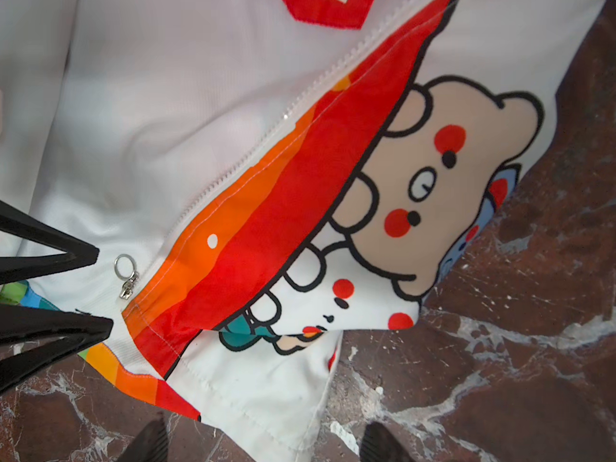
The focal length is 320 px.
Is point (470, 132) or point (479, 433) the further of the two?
point (479, 433)

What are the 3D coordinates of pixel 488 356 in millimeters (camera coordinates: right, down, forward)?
(111, 76, 218)

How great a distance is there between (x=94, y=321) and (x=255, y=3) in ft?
0.653

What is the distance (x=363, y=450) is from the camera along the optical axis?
0.319 feet

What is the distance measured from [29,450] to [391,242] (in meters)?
0.392

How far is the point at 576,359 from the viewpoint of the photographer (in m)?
0.213

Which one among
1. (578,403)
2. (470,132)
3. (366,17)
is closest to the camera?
(470,132)

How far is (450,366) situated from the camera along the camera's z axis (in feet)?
0.726

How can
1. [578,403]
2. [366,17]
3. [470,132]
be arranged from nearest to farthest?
[470,132], [366,17], [578,403]

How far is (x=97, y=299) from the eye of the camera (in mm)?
256

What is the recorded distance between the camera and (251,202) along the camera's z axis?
178 millimetres

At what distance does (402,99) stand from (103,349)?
0.285m

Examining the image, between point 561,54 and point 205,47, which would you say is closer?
point 561,54

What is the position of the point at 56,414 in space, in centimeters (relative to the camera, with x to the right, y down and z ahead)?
(-24.1, 16.5, 26.7)

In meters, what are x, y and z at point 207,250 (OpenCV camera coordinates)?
(-0.062, 0.012, 0.190)

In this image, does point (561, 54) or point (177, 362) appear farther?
point (177, 362)

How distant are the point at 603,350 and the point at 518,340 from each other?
0.138 ft

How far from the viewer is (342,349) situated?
231mm

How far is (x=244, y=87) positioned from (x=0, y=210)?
6.07 inches

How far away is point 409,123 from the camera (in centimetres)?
15.9

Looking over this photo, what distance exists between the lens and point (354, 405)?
0.229m

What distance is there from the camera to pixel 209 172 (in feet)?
0.644

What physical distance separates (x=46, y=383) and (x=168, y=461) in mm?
141
